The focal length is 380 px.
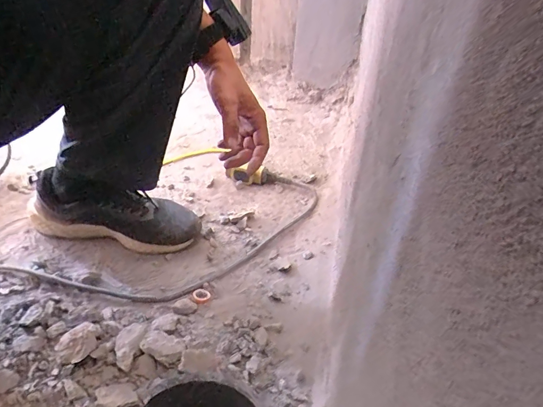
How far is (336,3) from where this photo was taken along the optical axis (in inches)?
42.21

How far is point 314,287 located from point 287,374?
0.143 metres

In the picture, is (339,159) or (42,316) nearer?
(42,316)

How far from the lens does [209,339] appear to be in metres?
0.508

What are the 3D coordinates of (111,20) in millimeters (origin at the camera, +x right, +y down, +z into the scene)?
(-154, -176, 364)

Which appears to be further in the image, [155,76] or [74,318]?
[74,318]

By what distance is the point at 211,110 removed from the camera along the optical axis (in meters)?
1.042

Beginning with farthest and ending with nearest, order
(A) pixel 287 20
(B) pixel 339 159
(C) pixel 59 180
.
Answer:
(A) pixel 287 20
(B) pixel 339 159
(C) pixel 59 180

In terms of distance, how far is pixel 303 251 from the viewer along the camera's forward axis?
0.653m

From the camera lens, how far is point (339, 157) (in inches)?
35.51

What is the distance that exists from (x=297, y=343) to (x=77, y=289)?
1.100 ft

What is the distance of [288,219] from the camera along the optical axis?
2.425 feet

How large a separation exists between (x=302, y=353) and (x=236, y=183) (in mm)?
432

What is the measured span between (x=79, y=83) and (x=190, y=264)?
32.1cm

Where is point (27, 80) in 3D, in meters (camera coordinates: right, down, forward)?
(-0.250, -0.126, 0.387)

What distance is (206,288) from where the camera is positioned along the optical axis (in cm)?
58.0

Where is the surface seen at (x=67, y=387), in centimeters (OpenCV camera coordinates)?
(-23.9, 21.5, 44.2)

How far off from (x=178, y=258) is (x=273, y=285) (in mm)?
166

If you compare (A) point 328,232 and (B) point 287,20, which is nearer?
(A) point 328,232

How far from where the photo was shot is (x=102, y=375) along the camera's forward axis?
45.9 cm

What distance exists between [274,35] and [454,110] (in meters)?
1.333

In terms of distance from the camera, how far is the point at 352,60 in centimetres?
112.9

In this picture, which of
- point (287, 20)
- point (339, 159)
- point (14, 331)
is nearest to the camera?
point (14, 331)
